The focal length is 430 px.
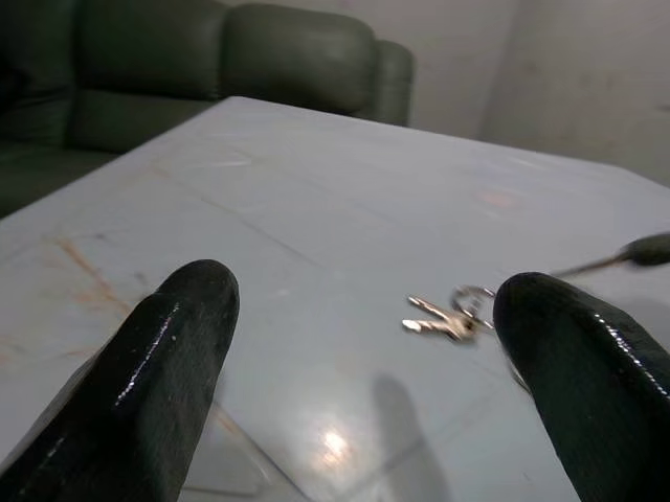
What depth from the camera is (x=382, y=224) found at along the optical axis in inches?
13.80

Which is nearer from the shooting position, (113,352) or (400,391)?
(113,352)

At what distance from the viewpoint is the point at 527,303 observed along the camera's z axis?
90 millimetres

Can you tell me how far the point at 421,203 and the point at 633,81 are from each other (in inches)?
32.63

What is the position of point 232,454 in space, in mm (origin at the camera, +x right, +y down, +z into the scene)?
(-38, 73, 147)

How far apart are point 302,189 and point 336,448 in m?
0.27

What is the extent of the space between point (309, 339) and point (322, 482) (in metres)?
0.07

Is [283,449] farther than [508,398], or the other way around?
[508,398]

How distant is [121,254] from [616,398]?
0.824 ft

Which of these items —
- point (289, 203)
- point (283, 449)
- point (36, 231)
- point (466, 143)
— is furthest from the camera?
point (466, 143)

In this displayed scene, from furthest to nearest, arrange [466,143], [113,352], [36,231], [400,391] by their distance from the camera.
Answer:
[466,143] > [36,231] > [400,391] > [113,352]

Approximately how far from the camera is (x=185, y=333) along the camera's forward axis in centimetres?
7.1

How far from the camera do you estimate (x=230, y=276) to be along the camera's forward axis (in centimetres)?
9.9

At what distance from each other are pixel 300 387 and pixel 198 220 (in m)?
0.17

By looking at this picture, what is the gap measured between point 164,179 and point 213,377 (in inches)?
12.49

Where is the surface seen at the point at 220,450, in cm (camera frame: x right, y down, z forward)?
(-4.2, 7.2, 14.8)

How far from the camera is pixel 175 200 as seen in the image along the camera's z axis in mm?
330

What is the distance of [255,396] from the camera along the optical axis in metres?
0.17

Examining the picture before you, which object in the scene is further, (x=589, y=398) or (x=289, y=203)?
(x=289, y=203)

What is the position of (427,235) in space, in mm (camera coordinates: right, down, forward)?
(72, -9, 345)

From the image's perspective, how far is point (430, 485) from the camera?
5.86 inches

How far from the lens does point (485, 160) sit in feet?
2.14

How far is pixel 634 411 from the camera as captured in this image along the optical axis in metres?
0.06
